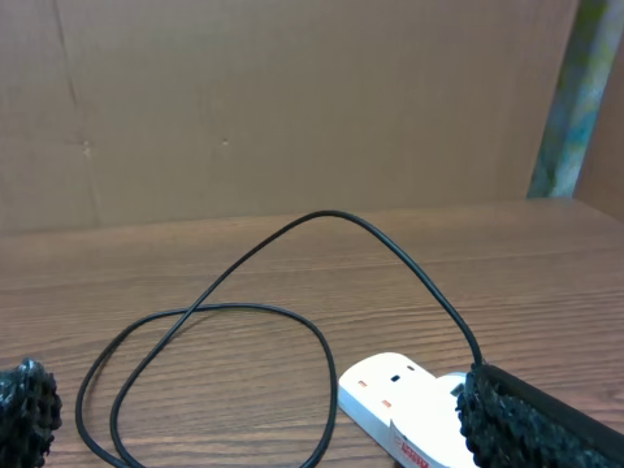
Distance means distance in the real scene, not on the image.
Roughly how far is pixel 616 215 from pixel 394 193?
313mm

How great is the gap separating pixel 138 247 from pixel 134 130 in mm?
161

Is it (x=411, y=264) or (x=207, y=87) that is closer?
(x=411, y=264)

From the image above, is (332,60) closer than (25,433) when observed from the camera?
No

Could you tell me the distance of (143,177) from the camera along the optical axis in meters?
0.58

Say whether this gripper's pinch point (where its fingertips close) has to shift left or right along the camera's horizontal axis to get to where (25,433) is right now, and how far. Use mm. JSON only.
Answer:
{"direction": "left", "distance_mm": 45}

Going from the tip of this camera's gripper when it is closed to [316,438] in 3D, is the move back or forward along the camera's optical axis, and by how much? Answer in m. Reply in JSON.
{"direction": "forward", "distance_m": 0.202}

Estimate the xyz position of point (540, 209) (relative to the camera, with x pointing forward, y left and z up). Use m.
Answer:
(0.684, -0.347, 0.037)

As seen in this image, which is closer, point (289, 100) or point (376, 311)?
point (376, 311)

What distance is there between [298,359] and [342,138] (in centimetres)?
35.9

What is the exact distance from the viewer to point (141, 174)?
0.58 meters

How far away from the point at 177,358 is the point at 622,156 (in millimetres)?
659

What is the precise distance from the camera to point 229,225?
609 mm

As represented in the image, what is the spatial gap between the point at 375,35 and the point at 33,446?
0.60 meters

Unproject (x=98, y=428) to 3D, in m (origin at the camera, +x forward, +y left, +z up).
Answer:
(0.291, 0.155, -0.142)

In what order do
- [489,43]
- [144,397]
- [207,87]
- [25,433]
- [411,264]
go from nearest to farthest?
[25,433], [411,264], [144,397], [207,87], [489,43]

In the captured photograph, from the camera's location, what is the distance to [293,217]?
636 mm

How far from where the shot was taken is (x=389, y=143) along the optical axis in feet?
2.09

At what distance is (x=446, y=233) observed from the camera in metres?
0.60

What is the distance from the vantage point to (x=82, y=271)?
48.3 centimetres

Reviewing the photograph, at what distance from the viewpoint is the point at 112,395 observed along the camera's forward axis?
1.043 ft

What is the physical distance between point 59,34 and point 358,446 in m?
0.56

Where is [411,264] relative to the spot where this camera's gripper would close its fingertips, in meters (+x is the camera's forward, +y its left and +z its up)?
(0.168, -0.070, 0.016)

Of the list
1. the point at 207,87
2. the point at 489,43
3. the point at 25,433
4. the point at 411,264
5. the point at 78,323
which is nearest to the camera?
the point at 25,433

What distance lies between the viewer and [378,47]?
0.58 metres

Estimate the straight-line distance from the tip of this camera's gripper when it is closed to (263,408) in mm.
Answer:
244

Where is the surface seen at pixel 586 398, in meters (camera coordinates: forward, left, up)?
(0.342, -0.207, -0.125)
